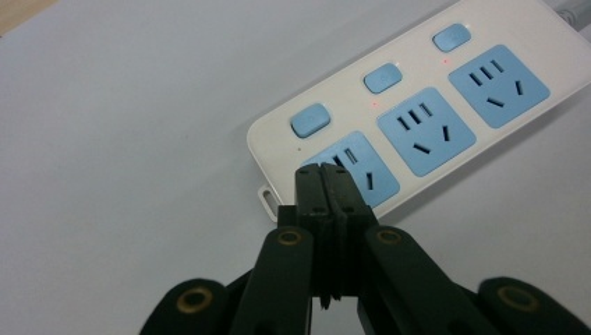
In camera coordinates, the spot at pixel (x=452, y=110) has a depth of 5.6 in.
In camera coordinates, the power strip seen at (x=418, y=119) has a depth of 5.6 in.
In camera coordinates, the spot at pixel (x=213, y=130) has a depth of 7.2 in.
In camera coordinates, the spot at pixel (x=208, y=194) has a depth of 6.8 in.
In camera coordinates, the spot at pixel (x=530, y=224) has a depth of 6.1 in.
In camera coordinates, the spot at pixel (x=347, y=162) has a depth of 5.5 in.
